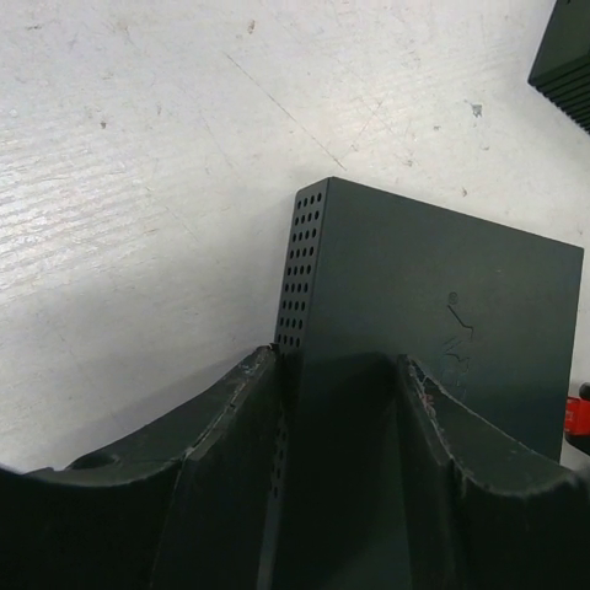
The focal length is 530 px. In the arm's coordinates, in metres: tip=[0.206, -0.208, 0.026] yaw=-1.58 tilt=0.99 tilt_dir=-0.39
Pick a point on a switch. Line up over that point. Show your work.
Switch: pixel (440, 320)
Where the gripper would land: (337, 362)
Offset right in the image ~ 0.031 m
Offset up in the image ~ 0.011 m
Image right, in the arm's axes = (cos(yaw), sin(yaw)) = (cos(-1.58), sin(-1.58)) = (-0.009, -1.000)
Image up, in the arm's axes = (-sin(yaw), cos(yaw)) = (1.000, -0.009)
Move = offset right * image right + offset up * image up = 0.031 * (-0.009, -1.000) + 0.011 * (1.000, -0.009) = (0.011, -0.031) m
New position = tip + move = (0.206, -0.208) + (0.011, -0.031) = (0.217, -0.239) m
Length of the move = sqrt(0.011**2 + (-0.031)**2) = 0.033 m
Lined up before moving (within 0.02 m)? 0.033 >= 0.02, so no
